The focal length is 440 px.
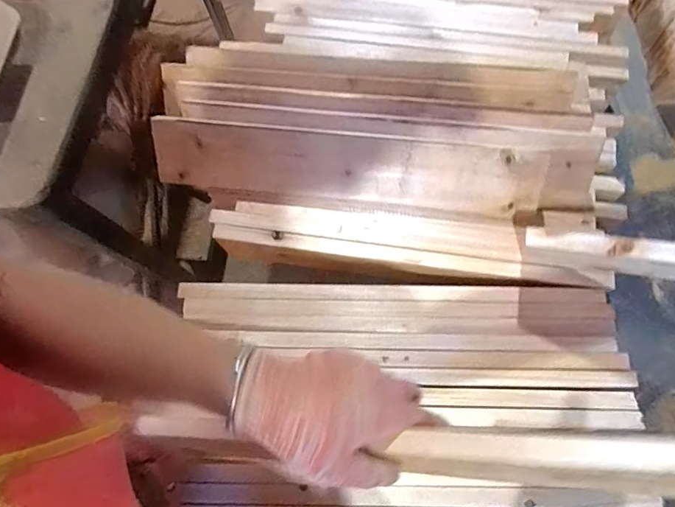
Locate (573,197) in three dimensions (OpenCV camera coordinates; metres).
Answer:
(0.291, -0.069, 0.525)

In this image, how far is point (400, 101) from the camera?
0.53 metres

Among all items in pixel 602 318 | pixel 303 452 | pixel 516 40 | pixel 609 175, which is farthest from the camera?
pixel 516 40

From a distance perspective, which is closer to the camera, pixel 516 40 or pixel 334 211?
pixel 334 211

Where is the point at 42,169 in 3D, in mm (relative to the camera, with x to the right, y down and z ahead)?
(-432, -124, 671)

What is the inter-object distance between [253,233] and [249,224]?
14mm

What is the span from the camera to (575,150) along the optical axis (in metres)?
0.50

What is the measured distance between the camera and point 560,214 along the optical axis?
1.740ft

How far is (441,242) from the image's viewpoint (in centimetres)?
53.0

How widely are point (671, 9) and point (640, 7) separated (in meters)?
0.09

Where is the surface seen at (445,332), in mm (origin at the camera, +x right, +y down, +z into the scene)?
(125, 91, 497)

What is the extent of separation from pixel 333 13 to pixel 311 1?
0.04 meters

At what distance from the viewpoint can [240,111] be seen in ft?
1.76

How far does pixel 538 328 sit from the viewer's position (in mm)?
493

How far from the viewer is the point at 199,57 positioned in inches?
22.66

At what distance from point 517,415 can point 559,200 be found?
0.26m

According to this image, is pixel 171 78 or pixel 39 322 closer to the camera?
pixel 39 322

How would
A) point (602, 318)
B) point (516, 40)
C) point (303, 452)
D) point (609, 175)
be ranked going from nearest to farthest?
point (303, 452) < point (602, 318) < point (609, 175) < point (516, 40)

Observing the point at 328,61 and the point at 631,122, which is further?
the point at 631,122

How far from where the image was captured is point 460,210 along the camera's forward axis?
531 mm

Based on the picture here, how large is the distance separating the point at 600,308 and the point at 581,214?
0.387 ft

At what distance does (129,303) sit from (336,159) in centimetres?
28.4

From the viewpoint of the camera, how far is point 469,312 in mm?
502
